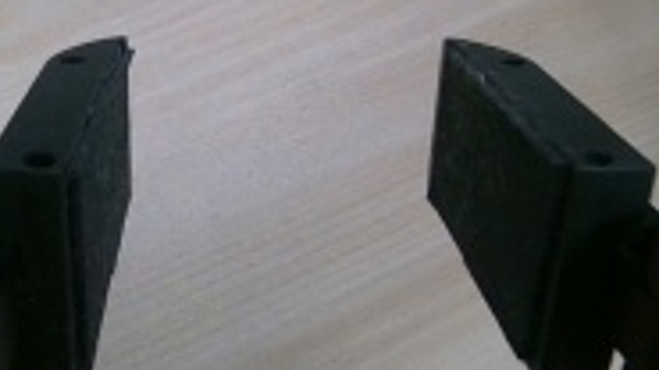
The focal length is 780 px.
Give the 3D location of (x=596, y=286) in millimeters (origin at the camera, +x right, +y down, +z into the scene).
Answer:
(28, 11, 88)

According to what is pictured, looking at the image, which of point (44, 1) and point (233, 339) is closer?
point (233, 339)

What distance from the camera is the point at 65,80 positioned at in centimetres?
9.4

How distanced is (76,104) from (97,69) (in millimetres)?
11

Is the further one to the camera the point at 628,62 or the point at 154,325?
the point at 628,62

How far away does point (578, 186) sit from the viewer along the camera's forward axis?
83mm

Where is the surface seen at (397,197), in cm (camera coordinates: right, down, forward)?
(1.5, 0.3, 18.6)

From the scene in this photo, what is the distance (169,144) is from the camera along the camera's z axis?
17.4 centimetres

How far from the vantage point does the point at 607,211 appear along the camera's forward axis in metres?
0.085

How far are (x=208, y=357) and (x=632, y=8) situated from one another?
0.548ft

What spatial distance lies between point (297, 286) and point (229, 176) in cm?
2.9

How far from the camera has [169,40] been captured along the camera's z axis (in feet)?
0.614

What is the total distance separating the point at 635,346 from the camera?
85mm

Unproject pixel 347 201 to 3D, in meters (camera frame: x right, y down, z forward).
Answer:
(0.004, 0.003, 0.181)

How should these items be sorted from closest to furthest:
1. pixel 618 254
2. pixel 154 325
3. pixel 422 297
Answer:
pixel 618 254 < pixel 154 325 < pixel 422 297

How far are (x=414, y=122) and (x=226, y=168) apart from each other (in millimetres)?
51

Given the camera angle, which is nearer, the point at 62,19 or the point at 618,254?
the point at 618,254

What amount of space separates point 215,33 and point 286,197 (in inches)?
1.87

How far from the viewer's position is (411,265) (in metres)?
0.179

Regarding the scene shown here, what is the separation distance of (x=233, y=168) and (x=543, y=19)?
10.7 centimetres

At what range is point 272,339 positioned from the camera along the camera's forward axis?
16.1cm

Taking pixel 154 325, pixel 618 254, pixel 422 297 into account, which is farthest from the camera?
pixel 422 297

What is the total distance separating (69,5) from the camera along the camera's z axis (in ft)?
0.601
